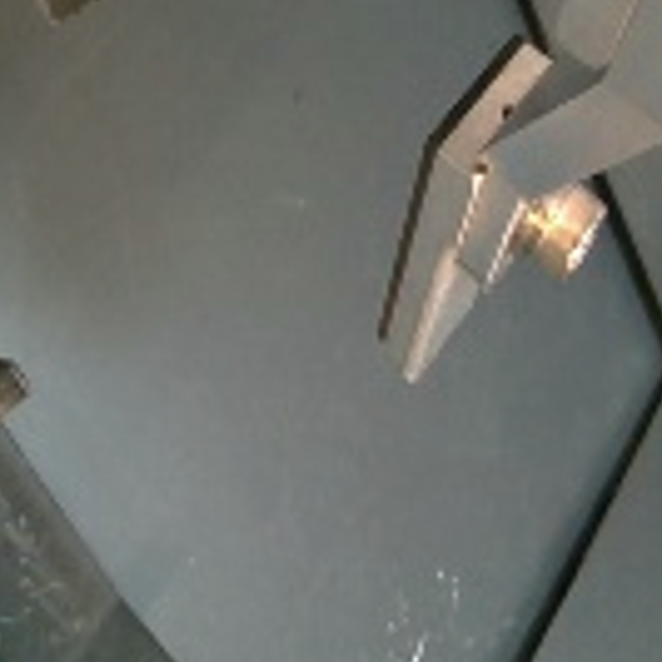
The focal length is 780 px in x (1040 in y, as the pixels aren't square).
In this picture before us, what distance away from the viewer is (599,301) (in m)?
0.382

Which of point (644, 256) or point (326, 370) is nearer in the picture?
point (326, 370)

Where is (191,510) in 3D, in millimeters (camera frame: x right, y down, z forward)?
(-46, 44, 255)

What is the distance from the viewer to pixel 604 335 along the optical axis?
0.384m

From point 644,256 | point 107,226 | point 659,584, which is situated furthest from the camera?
point 644,256

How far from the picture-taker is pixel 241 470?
0.266 meters

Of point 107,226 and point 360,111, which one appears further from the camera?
point 360,111

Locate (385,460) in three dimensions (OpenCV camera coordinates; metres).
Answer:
(0.020, 0.036, 0.305)

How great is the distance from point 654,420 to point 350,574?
174 mm

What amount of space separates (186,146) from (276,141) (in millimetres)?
36

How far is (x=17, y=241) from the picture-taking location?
8.63 inches

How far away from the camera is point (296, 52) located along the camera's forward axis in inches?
11.01

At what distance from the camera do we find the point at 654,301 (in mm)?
407

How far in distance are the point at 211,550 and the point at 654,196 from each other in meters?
0.236

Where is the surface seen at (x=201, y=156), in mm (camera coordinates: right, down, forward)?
(-43, -44, 256)

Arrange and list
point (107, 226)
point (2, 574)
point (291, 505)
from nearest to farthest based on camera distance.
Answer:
point (2, 574), point (107, 226), point (291, 505)

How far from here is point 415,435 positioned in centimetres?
31.4

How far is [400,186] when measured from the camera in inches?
12.18

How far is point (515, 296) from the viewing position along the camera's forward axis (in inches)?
13.68

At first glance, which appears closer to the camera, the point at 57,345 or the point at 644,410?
the point at 57,345

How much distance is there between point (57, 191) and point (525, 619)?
0.239m

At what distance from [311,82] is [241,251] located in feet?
0.183

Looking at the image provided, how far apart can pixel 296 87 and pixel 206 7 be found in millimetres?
40
